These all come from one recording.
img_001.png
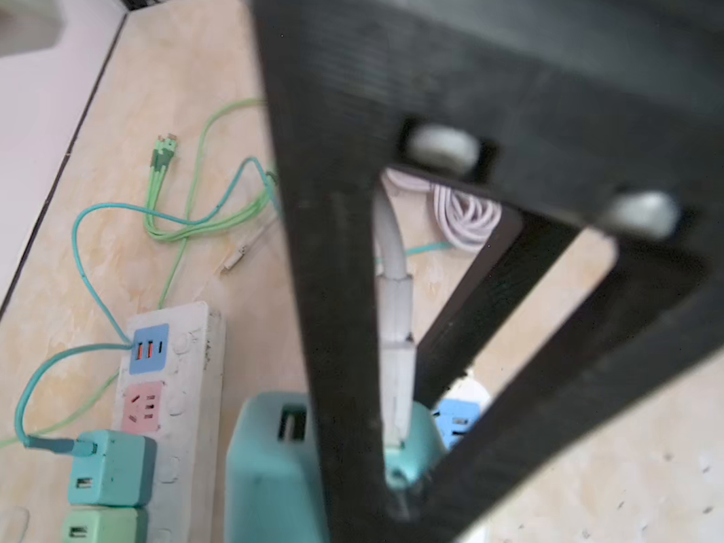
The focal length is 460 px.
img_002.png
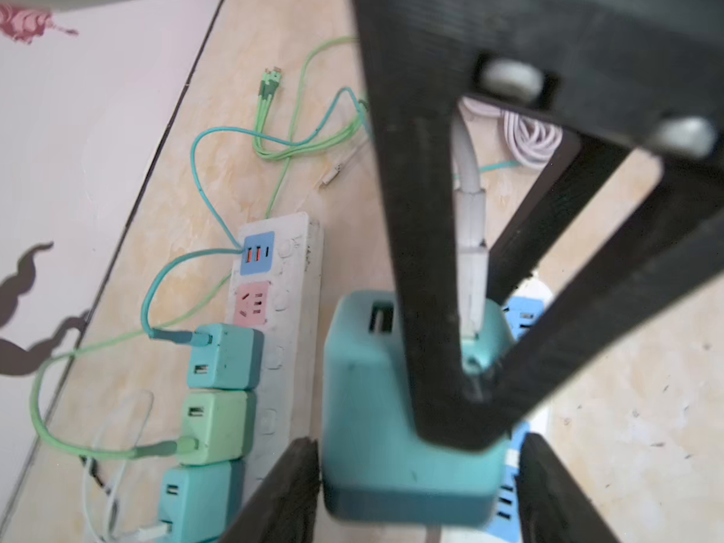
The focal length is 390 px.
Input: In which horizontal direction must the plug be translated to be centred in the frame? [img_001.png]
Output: right
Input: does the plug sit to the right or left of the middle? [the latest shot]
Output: left
